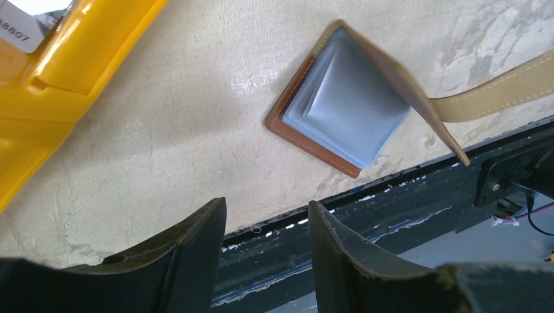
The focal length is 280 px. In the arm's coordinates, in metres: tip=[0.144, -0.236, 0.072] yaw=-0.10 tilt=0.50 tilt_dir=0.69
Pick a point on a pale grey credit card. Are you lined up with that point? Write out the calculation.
Pale grey credit card: at (29, 16)
Where the gripper would land: (237, 153)
Gap right in the picture ≈ -0.086 m
Gap up in the picture ≈ 0.088 m
Picture right, in the arm's axes = (cos(yaw), sin(yaw)) = (cos(-0.10), sin(-0.10)) = (0.995, -0.100)
Picture up, in the arm's axes = (-sin(yaw), cos(yaw)) = (0.100, 0.995)
Move = gap right × picture right + gap up × picture up = -0.086 × (0.995, -0.100) + 0.088 × (0.100, 0.995) = (-0.077, 0.096) m
Target = tip + move = (0.144, -0.236) + (-0.077, 0.096) = (0.067, -0.140) m
Distance to move = √((-0.077)² + 0.096²) = 0.123 m
Lined up (within 0.02 m)? 0.123 ≥ 0.02, so no
